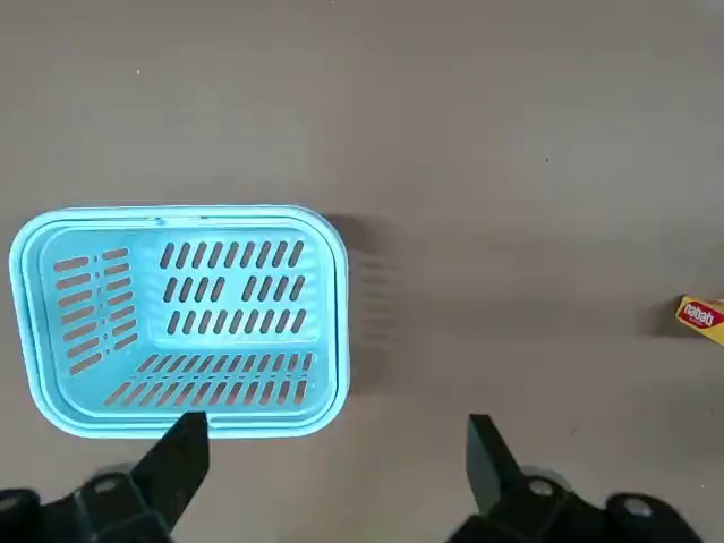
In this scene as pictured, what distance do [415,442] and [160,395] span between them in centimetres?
36.2

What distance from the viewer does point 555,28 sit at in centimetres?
54.7

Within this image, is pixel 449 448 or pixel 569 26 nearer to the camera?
pixel 569 26

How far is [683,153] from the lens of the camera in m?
0.574

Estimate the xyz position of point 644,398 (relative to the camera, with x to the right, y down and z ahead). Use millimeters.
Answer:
(415, 187, 636)

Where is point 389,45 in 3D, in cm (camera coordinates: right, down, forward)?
(3.4, -28.2, 55.0)

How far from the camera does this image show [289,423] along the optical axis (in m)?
0.447

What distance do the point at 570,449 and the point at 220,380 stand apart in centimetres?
51.8

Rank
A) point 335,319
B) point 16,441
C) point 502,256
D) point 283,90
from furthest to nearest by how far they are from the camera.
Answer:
point 16,441
point 502,256
point 283,90
point 335,319

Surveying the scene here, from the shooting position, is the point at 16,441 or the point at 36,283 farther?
the point at 16,441

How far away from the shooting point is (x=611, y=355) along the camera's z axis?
2.048ft

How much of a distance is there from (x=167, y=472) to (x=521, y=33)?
612 millimetres

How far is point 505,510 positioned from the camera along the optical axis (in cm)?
8.7

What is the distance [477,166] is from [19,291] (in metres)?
0.531

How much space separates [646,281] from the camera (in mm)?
605

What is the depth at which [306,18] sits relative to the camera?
21.44 inches

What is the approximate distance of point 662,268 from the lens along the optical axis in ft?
1.974

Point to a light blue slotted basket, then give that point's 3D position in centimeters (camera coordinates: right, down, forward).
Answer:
(179, 319), at (-25.4, 6.6, 61.1)
